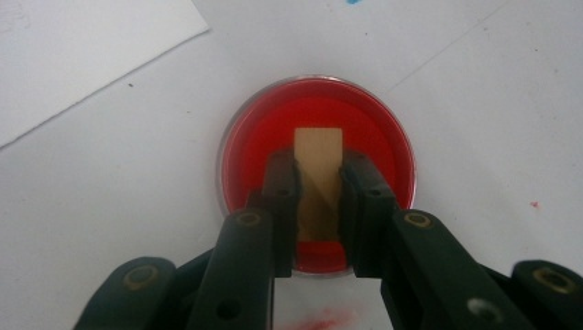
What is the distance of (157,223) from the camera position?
0.120 metres

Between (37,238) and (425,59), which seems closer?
(37,238)

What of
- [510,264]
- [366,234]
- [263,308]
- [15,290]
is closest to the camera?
[263,308]

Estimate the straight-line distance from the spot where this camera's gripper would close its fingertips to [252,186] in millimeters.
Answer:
24

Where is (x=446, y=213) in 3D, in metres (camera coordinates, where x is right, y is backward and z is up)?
(0.070, -0.134, -0.022)

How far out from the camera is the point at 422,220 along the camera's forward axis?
70 millimetres

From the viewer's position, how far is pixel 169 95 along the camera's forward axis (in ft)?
0.415

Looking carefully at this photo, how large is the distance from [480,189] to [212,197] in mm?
121

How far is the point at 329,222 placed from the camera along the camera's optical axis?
0.312 feet

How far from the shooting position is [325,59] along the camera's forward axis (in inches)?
5.37

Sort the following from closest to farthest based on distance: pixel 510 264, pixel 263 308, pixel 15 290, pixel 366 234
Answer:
pixel 263 308
pixel 366 234
pixel 15 290
pixel 510 264

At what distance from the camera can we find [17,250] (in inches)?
4.44

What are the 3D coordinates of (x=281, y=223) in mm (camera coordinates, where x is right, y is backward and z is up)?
(-2, -76, -15)

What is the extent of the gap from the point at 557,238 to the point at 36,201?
226mm

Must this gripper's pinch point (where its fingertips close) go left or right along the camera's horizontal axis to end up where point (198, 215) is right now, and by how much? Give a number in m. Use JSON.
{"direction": "left", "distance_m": 0.046}

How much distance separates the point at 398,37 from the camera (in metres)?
0.142

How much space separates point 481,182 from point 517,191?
19mm

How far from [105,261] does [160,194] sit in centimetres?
3.3

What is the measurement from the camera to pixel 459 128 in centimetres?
14.0

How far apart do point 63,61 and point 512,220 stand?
20.9 centimetres

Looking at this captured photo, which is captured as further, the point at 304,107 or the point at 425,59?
the point at 425,59

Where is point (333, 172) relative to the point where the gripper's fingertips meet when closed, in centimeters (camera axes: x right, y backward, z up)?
(0.4, 1.9, 0.4)

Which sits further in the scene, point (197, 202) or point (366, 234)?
point (197, 202)

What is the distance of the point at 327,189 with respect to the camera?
0.309ft

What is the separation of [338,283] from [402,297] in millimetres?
61

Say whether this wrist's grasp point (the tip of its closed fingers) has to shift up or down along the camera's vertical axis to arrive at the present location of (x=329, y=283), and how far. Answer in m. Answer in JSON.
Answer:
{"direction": "down", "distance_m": 0.043}

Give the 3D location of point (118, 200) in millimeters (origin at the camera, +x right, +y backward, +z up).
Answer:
(-69, -119, -14)
